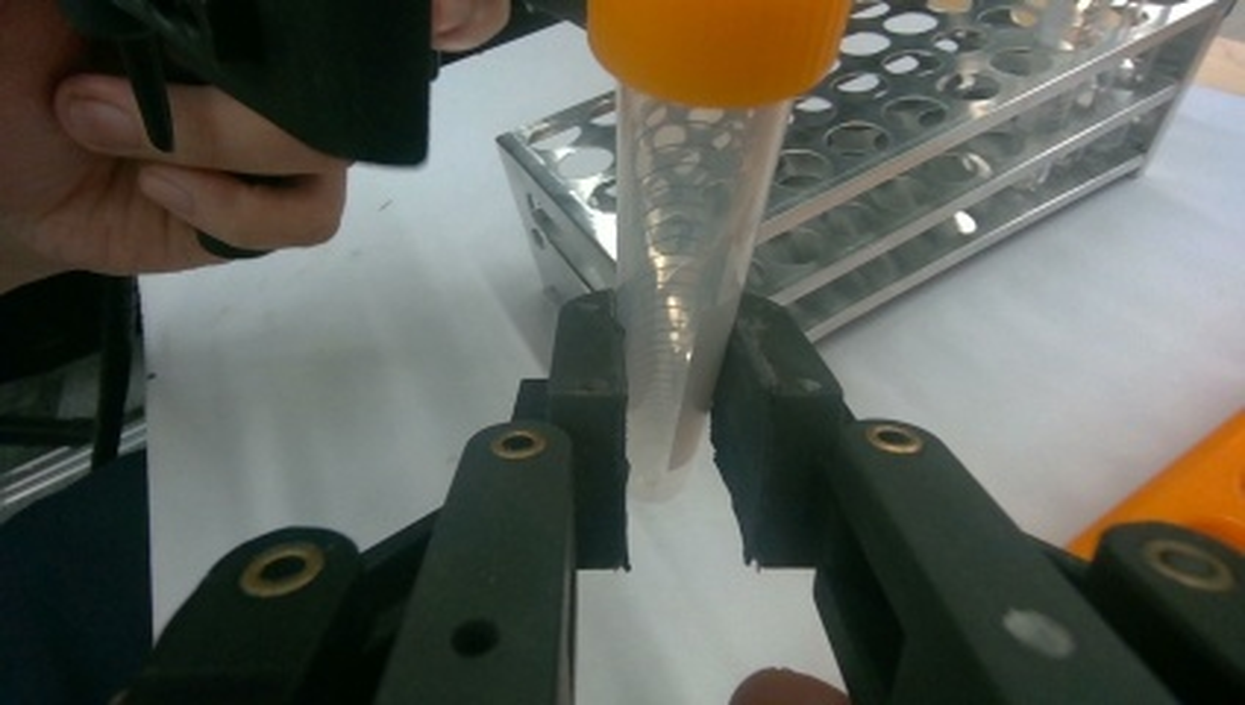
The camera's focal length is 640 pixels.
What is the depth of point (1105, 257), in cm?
24.4
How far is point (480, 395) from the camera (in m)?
0.246
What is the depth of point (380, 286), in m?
0.300
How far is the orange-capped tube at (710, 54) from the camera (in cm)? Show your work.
Actual size ~ 2.1 cm
Endpoints: (597, 54), (835, 54)
Size in pixels = 835 - 597 = 238 px
Depth = focal length * actual size / size in pixels = 640 * 2.1 / 238 = 5.6 cm
